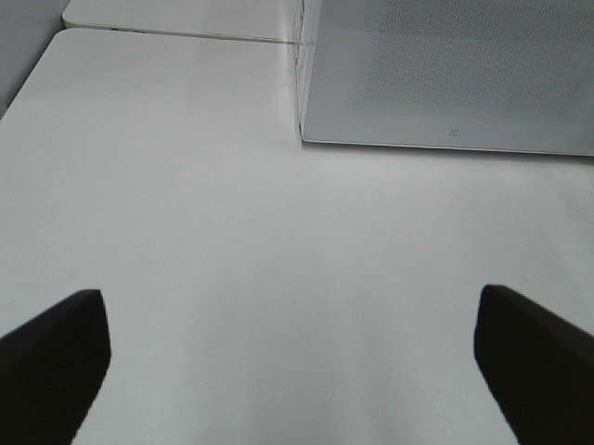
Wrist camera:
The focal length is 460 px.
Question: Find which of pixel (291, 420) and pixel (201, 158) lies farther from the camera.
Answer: Pixel (201, 158)

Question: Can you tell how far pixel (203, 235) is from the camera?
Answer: ~46cm

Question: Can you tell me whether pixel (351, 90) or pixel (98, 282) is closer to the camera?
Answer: Pixel (98, 282)

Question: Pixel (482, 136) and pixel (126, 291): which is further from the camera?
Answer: Pixel (482, 136)

